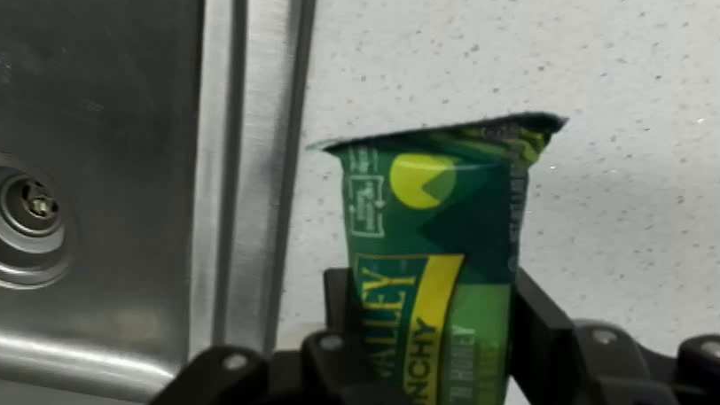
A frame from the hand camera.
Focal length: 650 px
The green lunch bar @ (431, 219) appears at a camera distance of 141 millimeters.
When the spot at pixel (708, 340) and the spot at pixel (179, 26) are compared by camera distance, the farther is the spot at pixel (179, 26).
Behind the spot at pixel (357, 357), at a greater camera distance, sits the spot at pixel (572, 74), by 184 millimeters.
The spot at pixel (647, 165) sits 320 millimeters from the camera.
The spot at pixel (530, 238) lies at roughly 336 millimeters from the camera.
